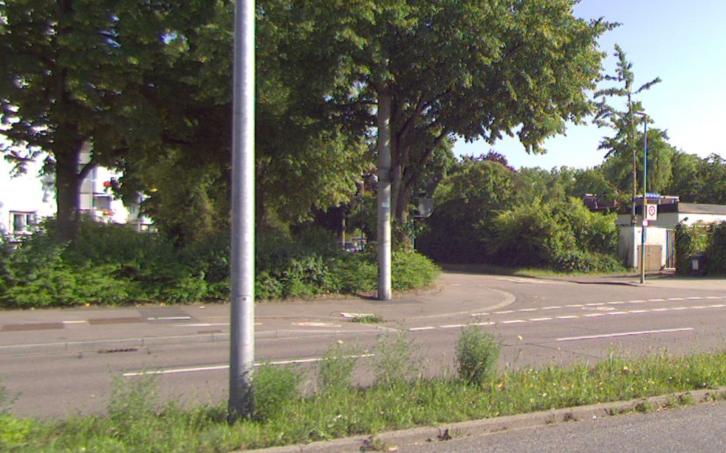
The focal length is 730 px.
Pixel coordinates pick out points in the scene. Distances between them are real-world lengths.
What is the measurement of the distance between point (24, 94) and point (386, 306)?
1389cm

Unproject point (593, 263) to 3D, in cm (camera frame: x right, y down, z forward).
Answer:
(1120, 172, 3416)

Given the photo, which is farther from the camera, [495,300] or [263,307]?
[495,300]

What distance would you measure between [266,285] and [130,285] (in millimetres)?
2787

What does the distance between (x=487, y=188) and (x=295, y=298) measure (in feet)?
87.7

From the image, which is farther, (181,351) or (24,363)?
(181,351)

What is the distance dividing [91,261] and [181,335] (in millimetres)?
5500

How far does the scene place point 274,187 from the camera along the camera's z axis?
32.5 meters

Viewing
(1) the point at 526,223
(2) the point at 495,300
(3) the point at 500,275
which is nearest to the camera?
(2) the point at 495,300

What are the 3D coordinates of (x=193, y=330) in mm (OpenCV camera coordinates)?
(-2657, 1625, 12550)

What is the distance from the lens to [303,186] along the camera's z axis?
32434 mm

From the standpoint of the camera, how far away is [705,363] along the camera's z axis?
6.48m

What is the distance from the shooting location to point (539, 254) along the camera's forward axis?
36.2 m

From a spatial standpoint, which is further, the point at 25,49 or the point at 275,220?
the point at 275,220

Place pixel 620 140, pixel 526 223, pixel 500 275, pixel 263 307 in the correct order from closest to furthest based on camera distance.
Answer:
pixel 263 307 → pixel 500 275 → pixel 526 223 → pixel 620 140

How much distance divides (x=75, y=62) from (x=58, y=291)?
583cm

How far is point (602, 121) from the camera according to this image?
38.6 meters

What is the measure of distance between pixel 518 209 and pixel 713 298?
19303 millimetres

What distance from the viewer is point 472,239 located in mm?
43347

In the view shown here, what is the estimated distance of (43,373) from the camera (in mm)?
9159

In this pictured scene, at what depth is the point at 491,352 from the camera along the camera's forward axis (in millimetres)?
6485

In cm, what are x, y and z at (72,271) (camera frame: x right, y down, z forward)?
(-585, 91, 1652)

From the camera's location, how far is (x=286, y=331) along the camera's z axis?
1265 cm
